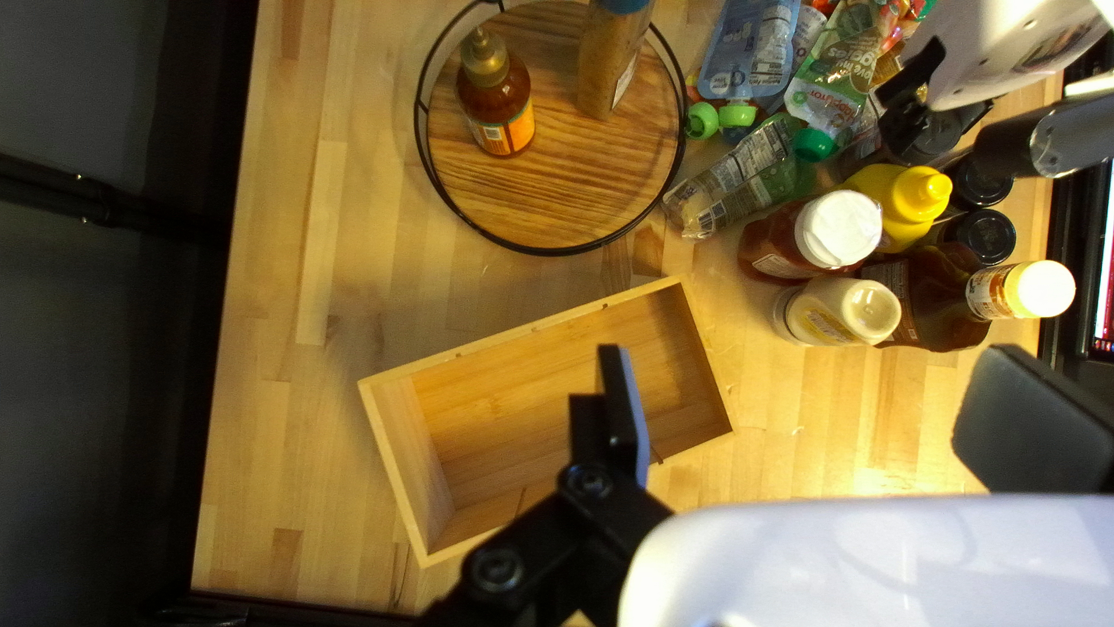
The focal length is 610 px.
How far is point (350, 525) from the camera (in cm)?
57.4
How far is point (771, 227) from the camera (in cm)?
48.0
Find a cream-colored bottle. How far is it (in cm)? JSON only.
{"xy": [841, 312], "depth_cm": 43.4}
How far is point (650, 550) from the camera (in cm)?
7.8
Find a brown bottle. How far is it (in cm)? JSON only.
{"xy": [493, 77], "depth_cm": 41.1}
